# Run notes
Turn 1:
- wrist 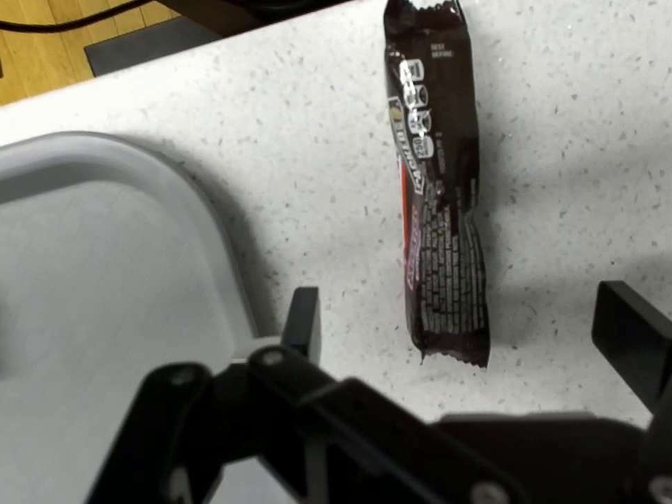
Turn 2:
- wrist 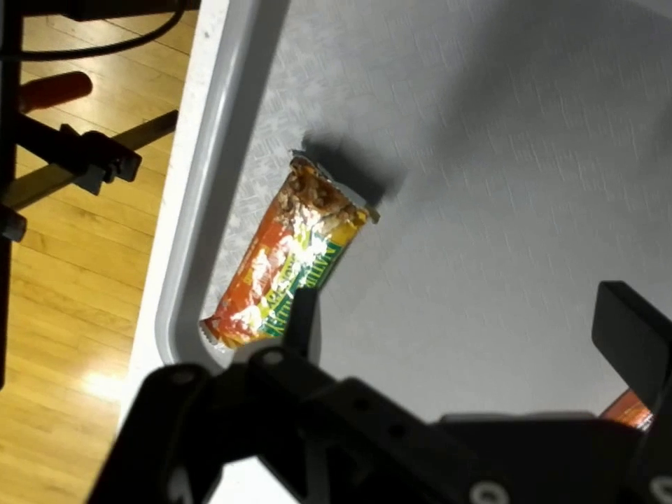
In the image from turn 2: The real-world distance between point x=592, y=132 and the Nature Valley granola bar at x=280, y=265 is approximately 15.6 cm.
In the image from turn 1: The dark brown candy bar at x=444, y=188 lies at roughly 17.4 cm from the camera.
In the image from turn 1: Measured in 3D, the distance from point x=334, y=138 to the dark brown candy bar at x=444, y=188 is 5.5 cm.
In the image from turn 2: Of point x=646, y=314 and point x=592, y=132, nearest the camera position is point x=646, y=314.
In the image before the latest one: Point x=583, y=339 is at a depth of 21.7 cm.
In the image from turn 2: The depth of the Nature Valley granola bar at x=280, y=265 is 25.1 cm.
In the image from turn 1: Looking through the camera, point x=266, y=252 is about 22.0 cm away.
